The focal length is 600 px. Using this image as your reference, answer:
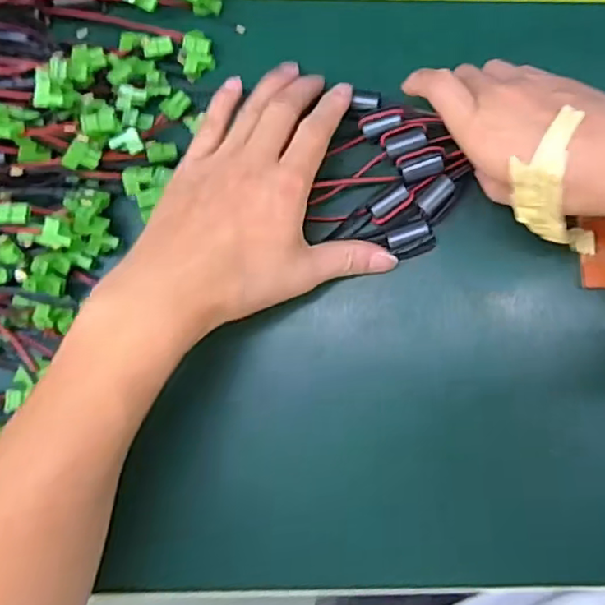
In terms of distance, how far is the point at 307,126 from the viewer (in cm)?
37.3

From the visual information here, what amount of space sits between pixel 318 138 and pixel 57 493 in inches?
8.69

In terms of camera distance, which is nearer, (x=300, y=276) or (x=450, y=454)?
(x=300, y=276)

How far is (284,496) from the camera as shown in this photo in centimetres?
44.7

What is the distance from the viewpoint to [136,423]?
0.357m

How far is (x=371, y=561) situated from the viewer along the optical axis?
1.523 ft

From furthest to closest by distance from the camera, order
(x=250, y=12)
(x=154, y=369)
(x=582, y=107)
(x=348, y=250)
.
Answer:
(x=250, y=12), (x=348, y=250), (x=154, y=369), (x=582, y=107)

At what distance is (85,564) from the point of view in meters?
0.370

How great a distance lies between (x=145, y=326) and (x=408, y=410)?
0.194m

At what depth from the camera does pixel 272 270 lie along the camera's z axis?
0.361 m

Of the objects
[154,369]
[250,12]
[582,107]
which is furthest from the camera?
[250,12]

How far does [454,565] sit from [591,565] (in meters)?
0.094

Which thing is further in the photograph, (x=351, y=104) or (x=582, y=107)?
(x=351, y=104)

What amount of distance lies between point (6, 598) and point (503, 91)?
0.336 metres

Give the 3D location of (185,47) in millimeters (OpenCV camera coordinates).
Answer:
(-83, -181, 424)

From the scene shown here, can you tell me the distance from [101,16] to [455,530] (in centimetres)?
45.2

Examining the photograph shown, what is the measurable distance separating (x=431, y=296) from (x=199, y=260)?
14.9 cm

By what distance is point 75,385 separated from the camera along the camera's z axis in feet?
1.112

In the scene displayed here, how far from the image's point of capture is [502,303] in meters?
0.389

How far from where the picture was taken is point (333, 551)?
18.17 inches

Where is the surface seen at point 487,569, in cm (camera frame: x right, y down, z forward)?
(13.5, 18.3, 46.1)

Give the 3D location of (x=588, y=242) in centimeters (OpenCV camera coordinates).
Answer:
(18.3, -3.6, 36.2)
